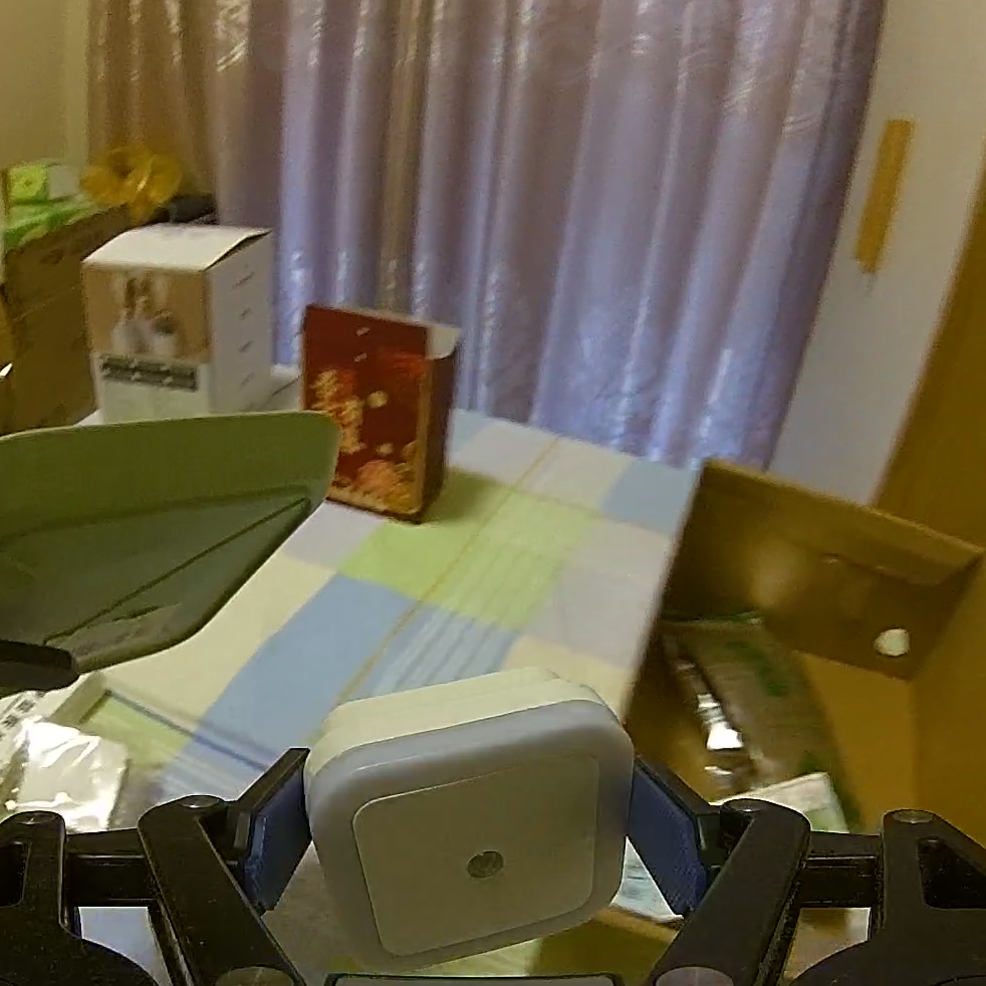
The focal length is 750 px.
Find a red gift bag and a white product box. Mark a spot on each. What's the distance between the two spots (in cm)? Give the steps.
Red gift bag: at (374, 416), depth ≈ 53.6 cm
White product box: at (174, 317), depth ≈ 55.6 cm
Difference across the image ≈ 20.0 cm
Depth difference = 55.6 − 53.6 = 2.0 cm
Total distance = √(difference across the image² + depth difference²) = √(20.0² + 2.0²) = 20.1 cm
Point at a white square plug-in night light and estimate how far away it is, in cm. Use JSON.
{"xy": [469, 837], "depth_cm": 12.3}
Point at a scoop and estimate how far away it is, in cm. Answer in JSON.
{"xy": [103, 537], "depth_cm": 14.1}
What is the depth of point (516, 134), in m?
1.260
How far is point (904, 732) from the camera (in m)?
0.454
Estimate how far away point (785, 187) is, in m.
1.149
